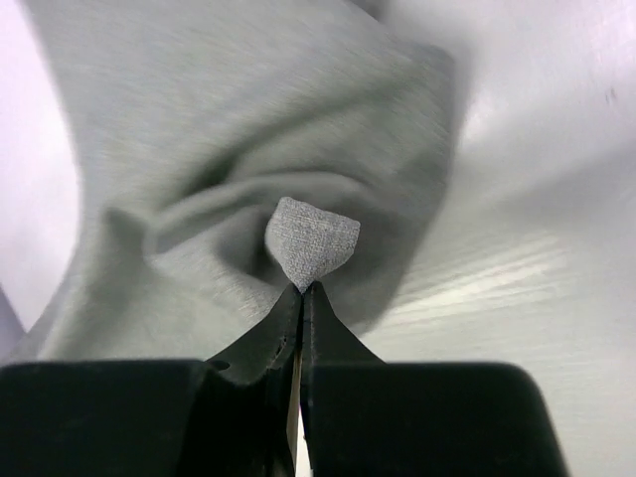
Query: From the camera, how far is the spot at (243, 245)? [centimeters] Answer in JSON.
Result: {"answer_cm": 26.4}
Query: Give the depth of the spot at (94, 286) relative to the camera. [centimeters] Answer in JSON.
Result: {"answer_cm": 35.7}
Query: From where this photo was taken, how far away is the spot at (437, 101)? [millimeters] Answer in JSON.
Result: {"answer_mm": 189}
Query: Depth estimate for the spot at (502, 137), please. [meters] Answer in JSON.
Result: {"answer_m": 0.179}
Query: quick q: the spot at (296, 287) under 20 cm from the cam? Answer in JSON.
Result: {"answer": true}
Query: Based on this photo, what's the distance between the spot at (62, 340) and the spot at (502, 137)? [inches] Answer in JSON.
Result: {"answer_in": 15.8}
